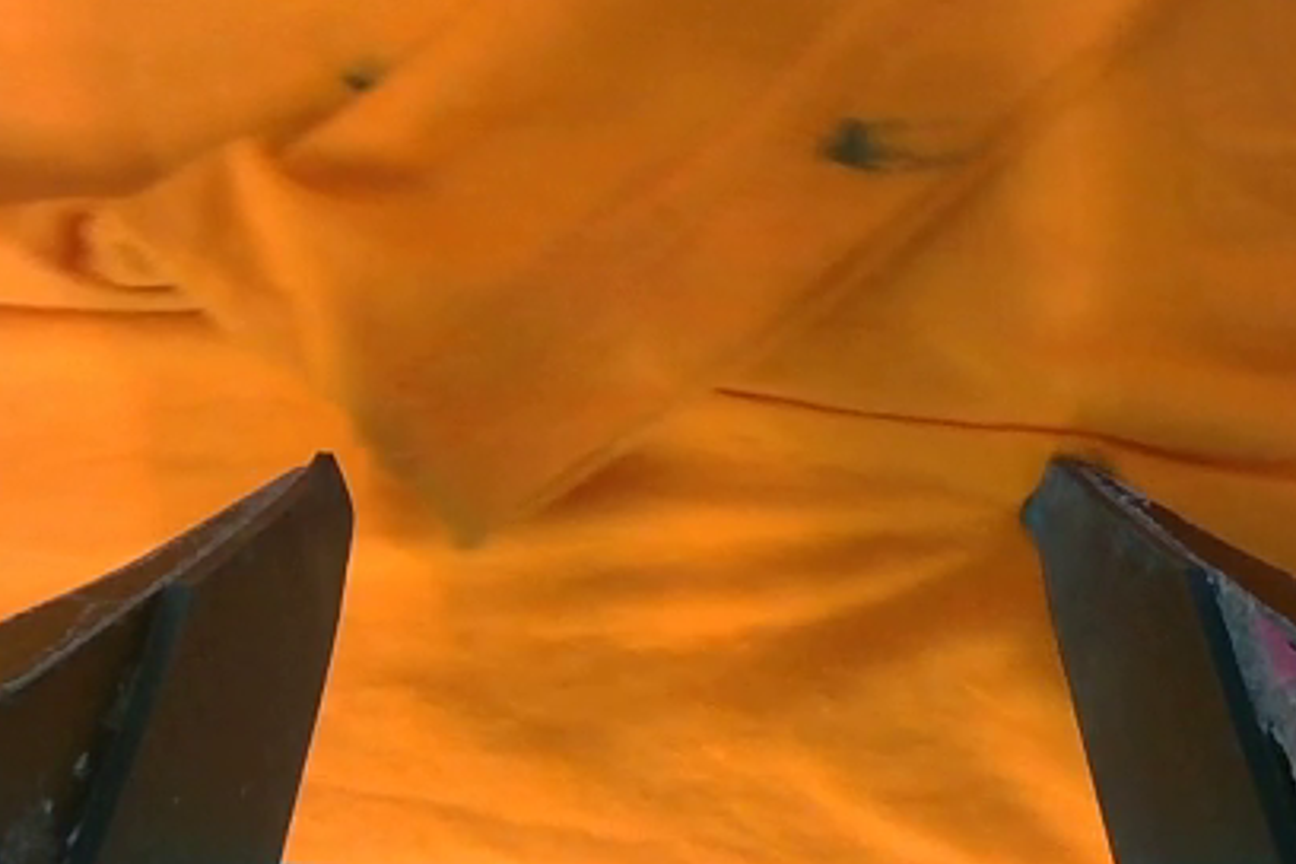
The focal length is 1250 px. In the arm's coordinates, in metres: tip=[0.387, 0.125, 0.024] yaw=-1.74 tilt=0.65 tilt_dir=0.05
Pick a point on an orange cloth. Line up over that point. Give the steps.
Orange cloth: at (690, 65)
Going straight down, the gripper lands at: (701, 477)
Error right in the image ≈ -0.002 m
Error up in the image ≈ 0.050 m
Image right, in the arm's axes = (cos(yaw), sin(yaw)) = (cos(-1.74), sin(-1.74)) = (-0.168, -0.986)
Image up, in the arm's axes = (-sin(yaw), cos(yaw)) = (0.986, -0.168)
Move = error right × image right + error up × image up = -0.002 × (-0.168, -0.986) + 0.050 × (0.986, -0.168) = (0.050, -0.006) m
Target = tip + move = (0.387, 0.125) + (0.050, -0.006) = (0.437, 0.119) m
Distance to move = √(0.050² + (-0.006)²) = 0.050 m
Lined up before moving (within 0.02 m)? 0.050 ≥ 0.02, so no
